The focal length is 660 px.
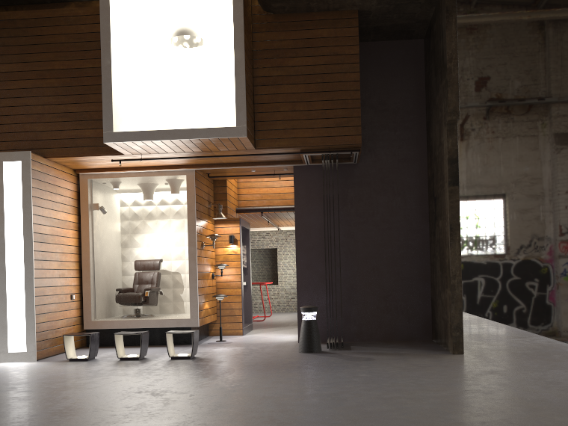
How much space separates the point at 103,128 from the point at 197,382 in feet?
13.1

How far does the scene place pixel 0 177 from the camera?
388 inches

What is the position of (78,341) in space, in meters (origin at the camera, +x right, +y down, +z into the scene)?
(-3.50, 2.18, 11.14)

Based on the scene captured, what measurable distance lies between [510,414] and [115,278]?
9057 mm

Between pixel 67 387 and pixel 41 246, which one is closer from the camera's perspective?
pixel 67 387

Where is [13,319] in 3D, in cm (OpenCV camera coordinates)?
(-396, 156, 965)

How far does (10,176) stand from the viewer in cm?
984

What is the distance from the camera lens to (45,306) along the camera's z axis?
32.8ft

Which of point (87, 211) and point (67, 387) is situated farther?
point (87, 211)

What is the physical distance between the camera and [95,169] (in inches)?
449

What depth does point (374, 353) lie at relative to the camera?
9.33 m

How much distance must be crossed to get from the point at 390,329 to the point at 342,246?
162cm

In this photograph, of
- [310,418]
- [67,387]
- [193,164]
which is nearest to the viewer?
[310,418]

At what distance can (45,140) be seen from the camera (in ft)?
34.1

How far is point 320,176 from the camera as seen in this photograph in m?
11.4

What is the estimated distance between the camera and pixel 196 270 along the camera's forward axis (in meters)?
11.3

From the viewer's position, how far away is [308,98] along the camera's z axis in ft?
33.1

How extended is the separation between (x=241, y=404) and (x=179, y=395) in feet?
2.79

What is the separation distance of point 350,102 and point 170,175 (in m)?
3.41

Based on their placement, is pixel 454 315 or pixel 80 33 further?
pixel 80 33

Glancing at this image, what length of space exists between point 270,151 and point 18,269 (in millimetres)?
4123

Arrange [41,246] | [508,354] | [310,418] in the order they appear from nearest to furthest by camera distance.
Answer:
[310,418] → [508,354] → [41,246]

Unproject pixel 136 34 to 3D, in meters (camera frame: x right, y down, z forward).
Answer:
(-2.31, -2.77, 10.68)
